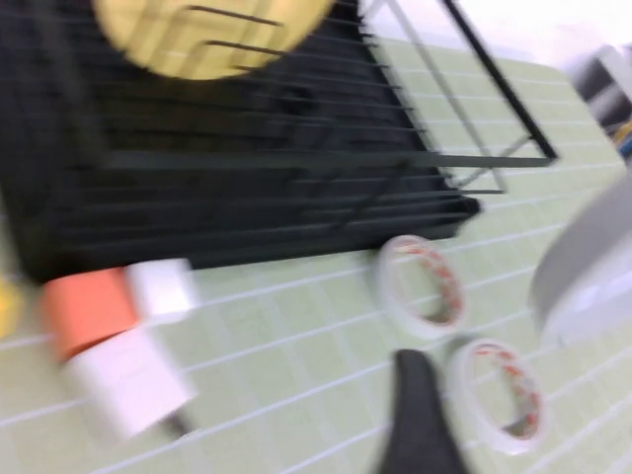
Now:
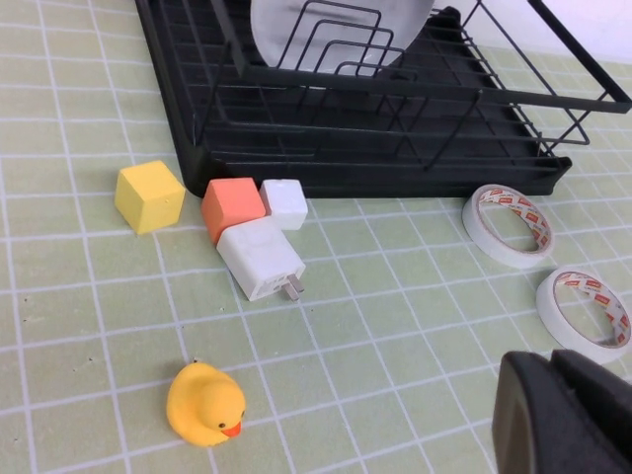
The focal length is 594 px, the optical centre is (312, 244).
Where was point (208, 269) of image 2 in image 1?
[55, 405]
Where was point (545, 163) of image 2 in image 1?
[455, 207]
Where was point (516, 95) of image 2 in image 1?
[447, 159]
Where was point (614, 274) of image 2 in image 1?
[520, 331]
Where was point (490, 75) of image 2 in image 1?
[396, 89]
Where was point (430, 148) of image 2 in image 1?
[336, 193]
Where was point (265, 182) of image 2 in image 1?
[134, 267]
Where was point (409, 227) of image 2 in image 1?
[314, 299]
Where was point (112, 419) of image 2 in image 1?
out of view
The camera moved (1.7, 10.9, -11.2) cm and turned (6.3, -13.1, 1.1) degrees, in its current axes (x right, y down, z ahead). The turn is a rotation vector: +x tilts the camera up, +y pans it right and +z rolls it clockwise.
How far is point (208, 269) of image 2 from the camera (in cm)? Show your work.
Match in image 1: (55, 405)
Lens distortion: small
Corrected for the turn = (55, 405) rotated by (-6.3, 13.1, -1.1) degrees = (202, 468)
Disparity in y = 468 - 269 = 199 px
Pixels from centre = 468 - 244 = 224 px
Depth = (focal length * move down - pixels from centre * move ahead) / disparity = (594 * 10.9 - 224 * (-11.2)) / 199 = (6474.6 - (-2508.8)) / 199 = 8983.4 / 199 = 45.1 cm
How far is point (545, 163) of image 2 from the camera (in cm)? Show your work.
Match in image 1: (455, 207)
Lens distortion: small
Corrected for the turn = (455, 207) rotated by (-6.3, 13.1, -1.1) degrees = (610, 268)
Disparity in y = 268 - 163 = 105 px
Pixels from centre = 268 - 244 = 24 px
Depth = (focal length * move down - pixels from centre * move ahead) / disparity = (594 * 10.9 - 24 * (-11.2)) / 105 = (6474.6 - (-268.8)) / 105 = 6743.4 / 105 = 64.2 cm
